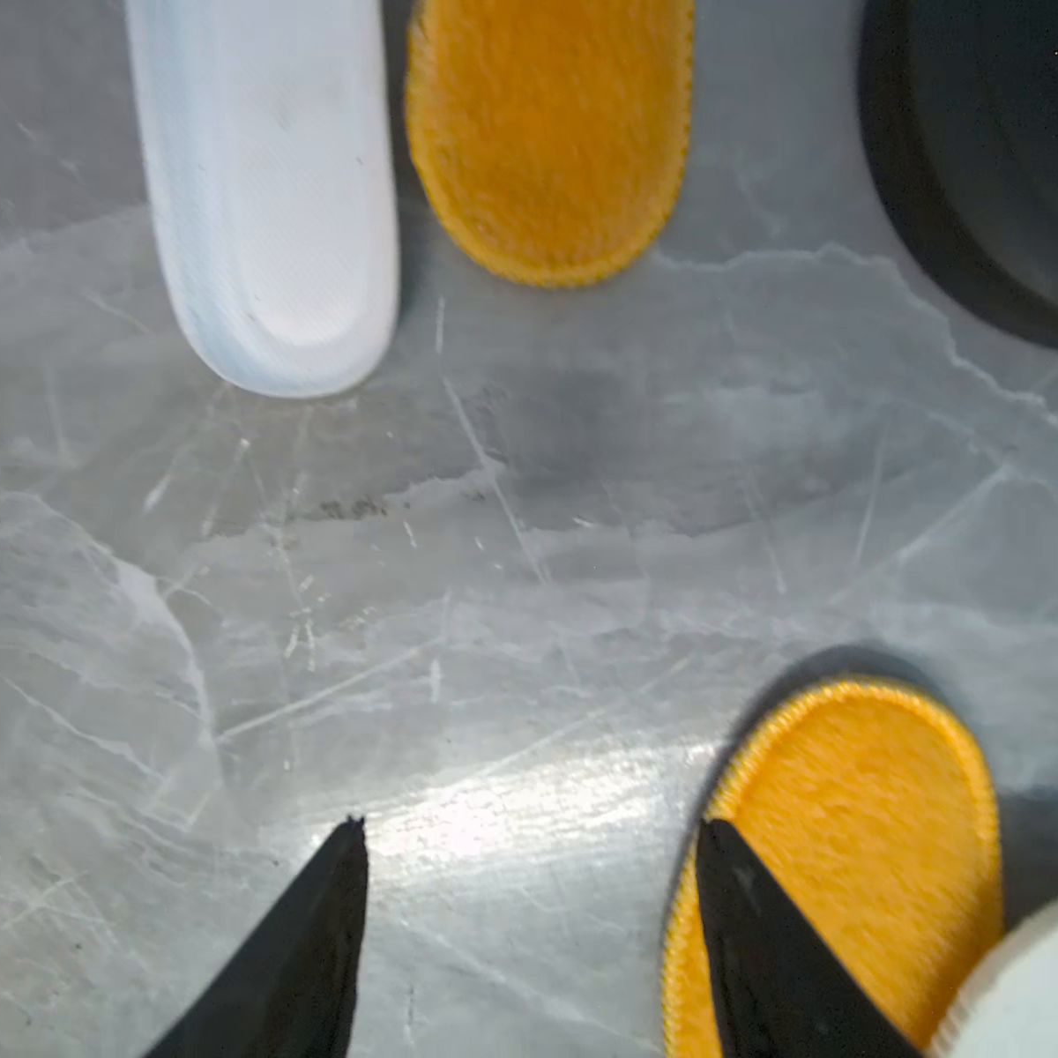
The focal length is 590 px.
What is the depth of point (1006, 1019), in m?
0.137
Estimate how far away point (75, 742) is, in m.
0.173
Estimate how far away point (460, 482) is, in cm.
15.0
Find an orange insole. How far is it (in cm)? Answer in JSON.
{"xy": [547, 90], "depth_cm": 12.5}
